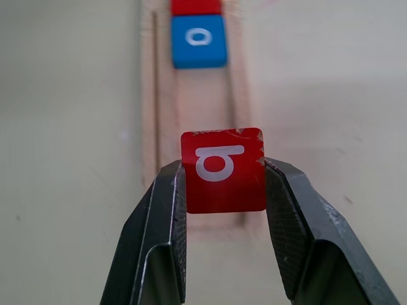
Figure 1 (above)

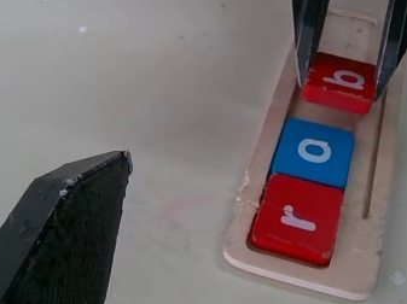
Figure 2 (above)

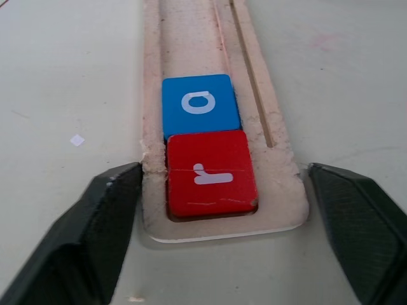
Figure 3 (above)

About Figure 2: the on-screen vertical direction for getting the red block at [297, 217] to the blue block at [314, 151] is up
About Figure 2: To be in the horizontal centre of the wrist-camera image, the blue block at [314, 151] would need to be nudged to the left.
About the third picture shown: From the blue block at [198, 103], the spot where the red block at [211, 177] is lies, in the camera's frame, 0.5cm right, 3.0cm down and 1.5cm back.
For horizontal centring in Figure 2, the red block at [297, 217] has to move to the left.
